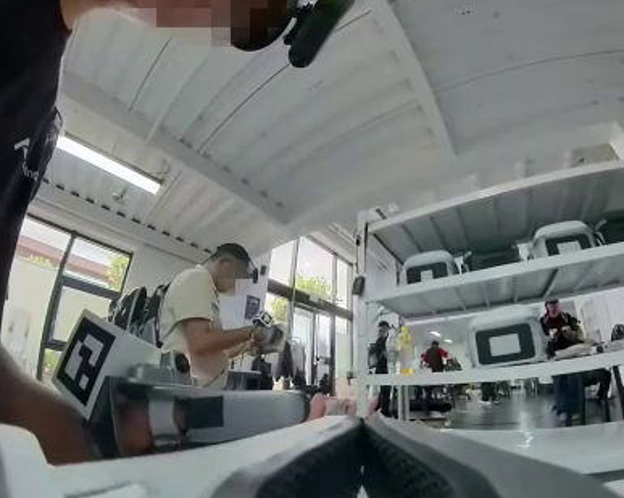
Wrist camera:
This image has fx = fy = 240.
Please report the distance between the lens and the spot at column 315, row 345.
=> Around 6.17m.
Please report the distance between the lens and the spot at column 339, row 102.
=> Around 1.96m.
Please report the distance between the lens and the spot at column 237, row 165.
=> Around 2.70m.
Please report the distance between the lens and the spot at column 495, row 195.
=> Around 1.07m.
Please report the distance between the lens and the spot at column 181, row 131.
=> Around 2.32m.
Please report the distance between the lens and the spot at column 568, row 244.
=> Around 0.81m.
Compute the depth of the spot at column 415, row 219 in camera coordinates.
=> 1.37m, roughly.
